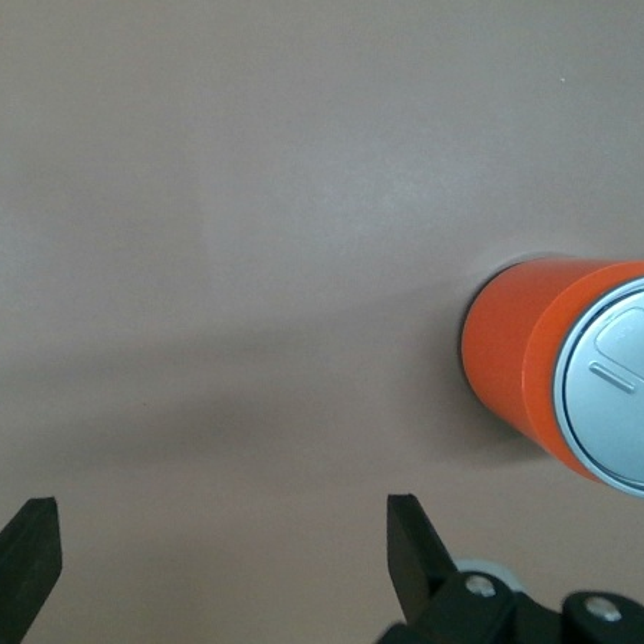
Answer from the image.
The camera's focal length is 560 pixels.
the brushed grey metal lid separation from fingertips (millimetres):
364
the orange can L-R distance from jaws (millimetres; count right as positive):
250
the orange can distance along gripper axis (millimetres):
231
